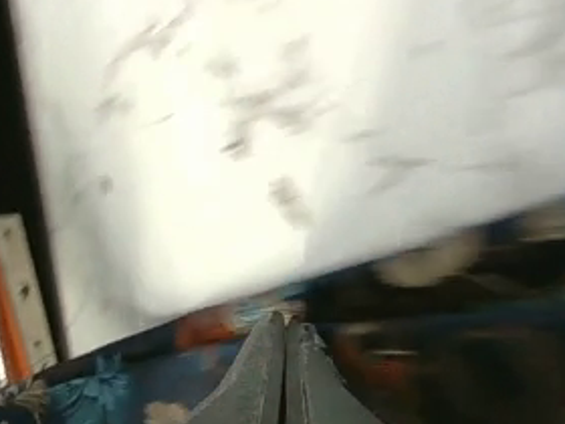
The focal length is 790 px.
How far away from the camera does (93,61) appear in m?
0.191

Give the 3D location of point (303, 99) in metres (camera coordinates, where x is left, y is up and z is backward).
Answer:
(-0.004, 0.020, -0.141)

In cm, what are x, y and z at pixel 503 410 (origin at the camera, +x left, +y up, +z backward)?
(-3.2, -2.9, -11.4)

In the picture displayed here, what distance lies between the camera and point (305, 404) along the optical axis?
0.100m

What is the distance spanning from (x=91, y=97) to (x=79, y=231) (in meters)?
0.051

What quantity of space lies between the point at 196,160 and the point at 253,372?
0.233 feet

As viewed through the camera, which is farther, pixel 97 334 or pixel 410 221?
pixel 97 334

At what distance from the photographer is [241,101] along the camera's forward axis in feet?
0.506

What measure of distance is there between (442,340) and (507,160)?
0.029 meters

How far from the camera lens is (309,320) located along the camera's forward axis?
15.0 cm

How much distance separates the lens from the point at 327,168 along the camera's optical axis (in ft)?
0.467

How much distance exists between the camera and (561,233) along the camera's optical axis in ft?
0.349

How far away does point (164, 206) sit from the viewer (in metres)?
0.192

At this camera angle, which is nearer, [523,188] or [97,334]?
[523,188]

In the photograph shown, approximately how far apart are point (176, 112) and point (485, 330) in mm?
88

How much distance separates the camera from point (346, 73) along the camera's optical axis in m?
0.131

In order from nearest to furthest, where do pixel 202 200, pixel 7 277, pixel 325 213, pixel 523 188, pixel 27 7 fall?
pixel 523 188 → pixel 325 213 → pixel 202 200 → pixel 27 7 → pixel 7 277

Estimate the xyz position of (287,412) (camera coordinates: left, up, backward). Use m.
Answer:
(-0.001, -0.026, -0.101)

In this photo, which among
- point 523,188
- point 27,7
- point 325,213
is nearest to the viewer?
point 523,188

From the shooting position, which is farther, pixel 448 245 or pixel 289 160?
pixel 289 160

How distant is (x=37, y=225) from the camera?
0.818 ft

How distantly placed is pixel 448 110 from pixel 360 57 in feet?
0.059
